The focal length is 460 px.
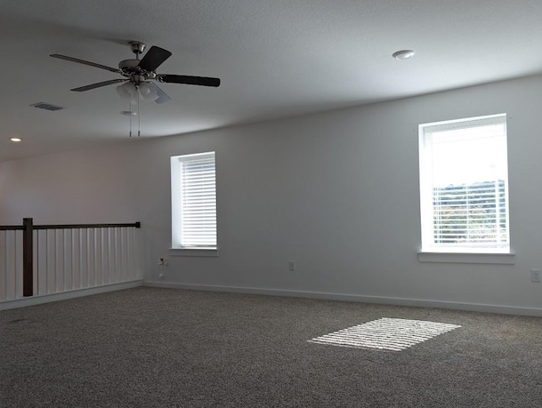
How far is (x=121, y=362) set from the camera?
330 cm

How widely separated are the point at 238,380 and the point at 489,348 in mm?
1919

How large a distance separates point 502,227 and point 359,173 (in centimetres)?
165

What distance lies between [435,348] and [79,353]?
2.72 metres

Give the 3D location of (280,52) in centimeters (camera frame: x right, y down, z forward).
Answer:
(8, -124, 379)

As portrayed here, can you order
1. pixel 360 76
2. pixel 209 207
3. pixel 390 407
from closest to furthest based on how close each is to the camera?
pixel 390 407, pixel 360 76, pixel 209 207

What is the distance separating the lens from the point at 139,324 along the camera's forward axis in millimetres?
4537

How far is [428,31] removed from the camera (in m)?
3.41

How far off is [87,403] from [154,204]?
5017mm

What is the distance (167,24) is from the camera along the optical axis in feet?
10.5

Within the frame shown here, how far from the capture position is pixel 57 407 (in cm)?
252

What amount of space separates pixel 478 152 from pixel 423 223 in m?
0.96

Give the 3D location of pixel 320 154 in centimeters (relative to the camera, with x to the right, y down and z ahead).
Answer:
(63, -63, 585)

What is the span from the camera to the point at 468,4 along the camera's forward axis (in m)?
3.00

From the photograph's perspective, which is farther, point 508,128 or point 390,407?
point 508,128

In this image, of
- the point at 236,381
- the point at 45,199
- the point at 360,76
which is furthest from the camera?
the point at 45,199

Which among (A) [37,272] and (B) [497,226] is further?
(A) [37,272]

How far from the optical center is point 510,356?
3239 millimetres

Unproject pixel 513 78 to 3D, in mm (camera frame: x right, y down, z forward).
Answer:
(2438, -1259, 4616)

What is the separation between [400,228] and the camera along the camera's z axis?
17.3 feet

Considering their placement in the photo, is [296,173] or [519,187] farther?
[296,173]

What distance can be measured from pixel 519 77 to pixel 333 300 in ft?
10.4

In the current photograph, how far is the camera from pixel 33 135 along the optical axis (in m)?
7.03
